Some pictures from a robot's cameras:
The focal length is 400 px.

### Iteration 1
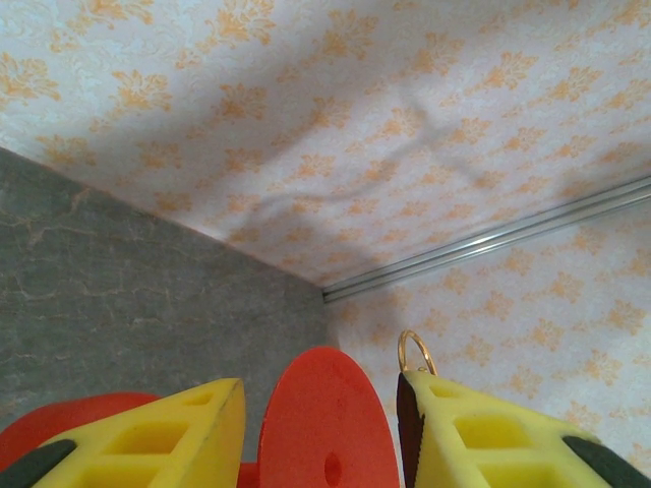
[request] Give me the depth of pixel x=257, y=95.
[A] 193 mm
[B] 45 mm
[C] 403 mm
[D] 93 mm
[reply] C

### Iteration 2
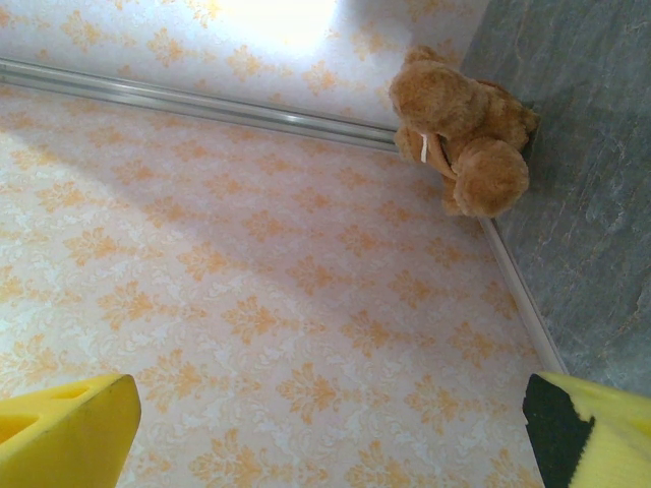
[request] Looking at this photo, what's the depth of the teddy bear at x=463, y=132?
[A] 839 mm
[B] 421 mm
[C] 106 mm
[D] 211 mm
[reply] B
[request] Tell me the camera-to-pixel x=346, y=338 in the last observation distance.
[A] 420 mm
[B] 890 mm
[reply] A
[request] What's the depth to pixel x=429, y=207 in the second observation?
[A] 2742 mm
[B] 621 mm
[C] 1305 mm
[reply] B
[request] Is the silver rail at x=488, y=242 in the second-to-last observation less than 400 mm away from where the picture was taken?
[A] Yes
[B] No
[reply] B
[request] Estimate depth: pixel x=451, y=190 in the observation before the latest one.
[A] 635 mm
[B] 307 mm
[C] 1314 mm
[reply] A
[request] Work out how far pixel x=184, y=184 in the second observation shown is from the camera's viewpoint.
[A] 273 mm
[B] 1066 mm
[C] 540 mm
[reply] C
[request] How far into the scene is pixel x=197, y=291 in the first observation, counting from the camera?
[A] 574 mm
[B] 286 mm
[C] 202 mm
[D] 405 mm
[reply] A
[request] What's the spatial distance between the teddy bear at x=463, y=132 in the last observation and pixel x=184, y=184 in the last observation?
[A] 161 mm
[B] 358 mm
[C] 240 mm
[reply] B
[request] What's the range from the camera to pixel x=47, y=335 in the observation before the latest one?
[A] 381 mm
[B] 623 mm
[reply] A
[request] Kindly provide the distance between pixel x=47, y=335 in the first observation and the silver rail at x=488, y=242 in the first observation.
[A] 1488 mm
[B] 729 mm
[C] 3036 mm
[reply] B
